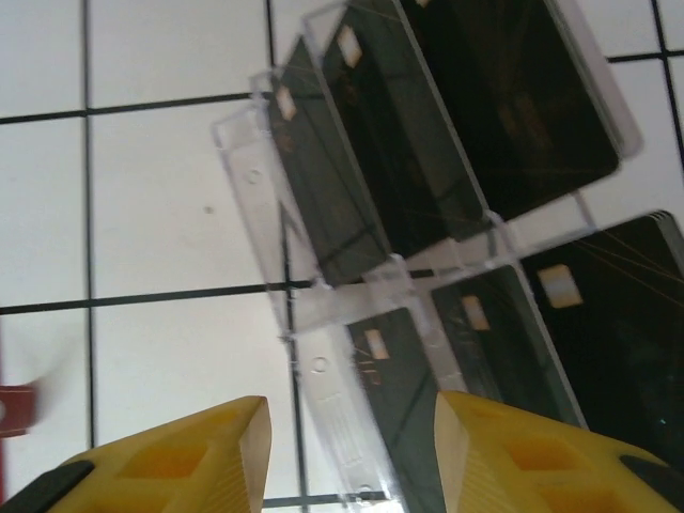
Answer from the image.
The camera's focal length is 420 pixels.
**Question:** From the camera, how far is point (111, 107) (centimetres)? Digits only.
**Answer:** 22.0

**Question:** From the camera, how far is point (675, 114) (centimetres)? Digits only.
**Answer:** 21.0

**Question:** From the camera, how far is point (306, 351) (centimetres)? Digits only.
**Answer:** 20.2

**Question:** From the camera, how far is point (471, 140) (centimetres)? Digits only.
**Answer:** 12.2

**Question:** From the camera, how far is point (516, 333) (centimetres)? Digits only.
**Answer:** 11.8

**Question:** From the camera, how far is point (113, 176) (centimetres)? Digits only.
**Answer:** 21.6

